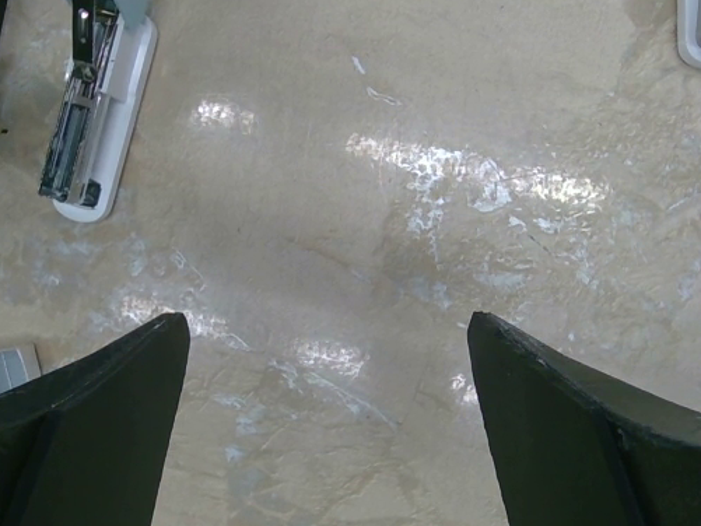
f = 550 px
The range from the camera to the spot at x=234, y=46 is 261 mm.
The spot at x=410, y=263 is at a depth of 263 mm.
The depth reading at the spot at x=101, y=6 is 226 mm.
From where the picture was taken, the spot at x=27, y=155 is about 275 mm away.
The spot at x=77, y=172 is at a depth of 247 mm.
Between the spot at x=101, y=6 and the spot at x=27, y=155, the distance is 95 mm.
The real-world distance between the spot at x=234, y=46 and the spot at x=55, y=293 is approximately 155 mm.
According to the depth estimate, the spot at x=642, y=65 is 247 mm from the camera.
